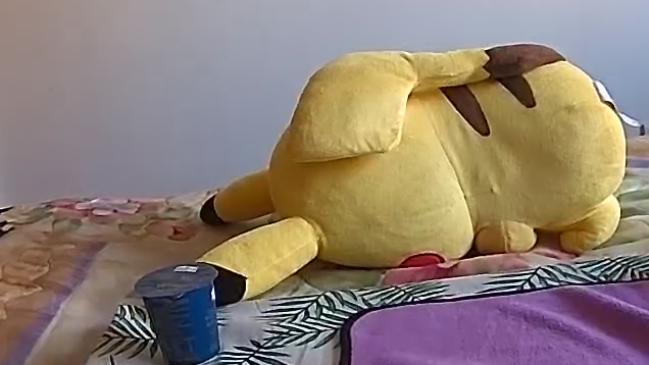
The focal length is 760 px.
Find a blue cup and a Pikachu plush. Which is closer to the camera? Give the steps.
Blue cup: pixel (178, 295), depth ≈ 55.1 cm
Pikachu plush: pixel (399, 156), depth ≈ 75.2 cm
Compare the depths: 55.1 < 75.2
Closer: blue cup
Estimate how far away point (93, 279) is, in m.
0.763
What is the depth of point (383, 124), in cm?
73.9
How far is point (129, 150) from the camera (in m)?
1.790
